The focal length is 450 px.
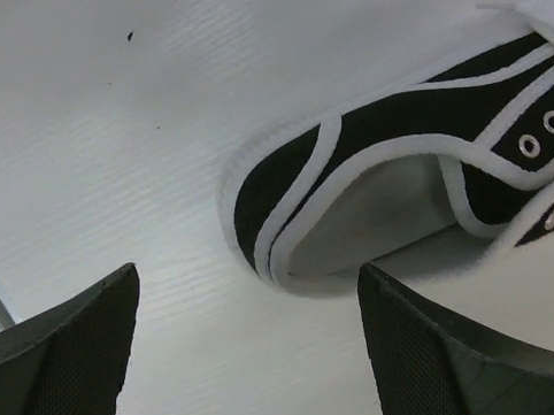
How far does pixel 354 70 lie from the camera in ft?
0.71

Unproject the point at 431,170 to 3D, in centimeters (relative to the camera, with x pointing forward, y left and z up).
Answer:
(22.2, -7.5, 1.8)

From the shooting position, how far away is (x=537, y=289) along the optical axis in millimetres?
244

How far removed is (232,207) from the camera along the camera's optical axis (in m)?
0.23

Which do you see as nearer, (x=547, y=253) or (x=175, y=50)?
(x=175, y=50)

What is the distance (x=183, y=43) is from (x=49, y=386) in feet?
0.56

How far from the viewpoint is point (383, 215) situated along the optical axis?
0.743ft

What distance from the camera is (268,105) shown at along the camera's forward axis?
0.22 m

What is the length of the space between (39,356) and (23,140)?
0.569 feet

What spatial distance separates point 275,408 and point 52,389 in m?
0.20

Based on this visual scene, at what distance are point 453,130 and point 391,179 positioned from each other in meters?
0.07

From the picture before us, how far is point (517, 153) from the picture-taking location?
0.522ft

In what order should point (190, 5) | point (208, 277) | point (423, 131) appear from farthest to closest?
point (208, 277)
point (190, 5)
point (423, 131)

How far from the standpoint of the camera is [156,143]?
0.22 m

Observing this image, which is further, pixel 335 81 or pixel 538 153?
pixel 335 81

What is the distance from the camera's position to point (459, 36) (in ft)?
0.70

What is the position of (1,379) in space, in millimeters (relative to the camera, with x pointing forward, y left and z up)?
(66, 43, -27)

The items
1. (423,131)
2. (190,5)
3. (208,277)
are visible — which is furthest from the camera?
(208,277)

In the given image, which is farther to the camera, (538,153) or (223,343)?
(223,343)

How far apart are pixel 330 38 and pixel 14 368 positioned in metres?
0.19

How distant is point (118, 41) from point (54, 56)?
0.03 meters

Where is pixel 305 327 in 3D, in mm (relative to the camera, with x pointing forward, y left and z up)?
(245, -15, -65)

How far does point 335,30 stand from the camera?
211 millimetres
